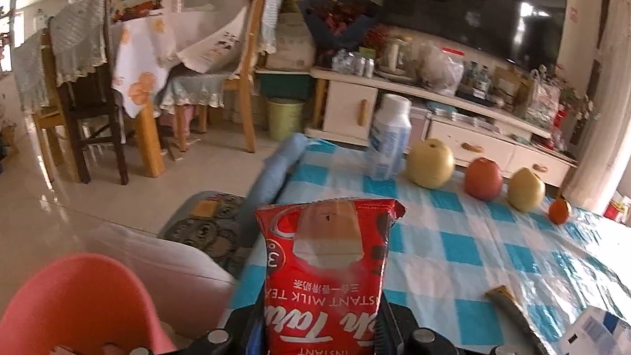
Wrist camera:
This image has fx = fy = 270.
The arm sets a ruler down so it separates the pear from the red instant milk tea packet at pixel <326, 281>. Which side of the ruler is the pear on in the image, left or right?
A) left B) right
B
Would moving the red instant milk tea packet at pixel <326, 281> a bit to the left, as the camera sees it, bring it sideways closer to the pear?
A) no B) yes
A
If this photo were flipped upside down, would the red instant milk tea packet at pixel <326, 281> appear below the white bottle at pixel <388, 138>?
A) yes B) no
B
Taking error as where the robot ended minus where it should be, in image x increasing rightward: if it should be at the white bottle at pixel <388, 138> but ended at the apple, is the error positive or negative?
A) positive B) negative
A
If this photo were mirrored horizontally, which would appear on the right, the apple or the white bottle at pixel <388, 138>?
A) the apple B) the white bottle
B
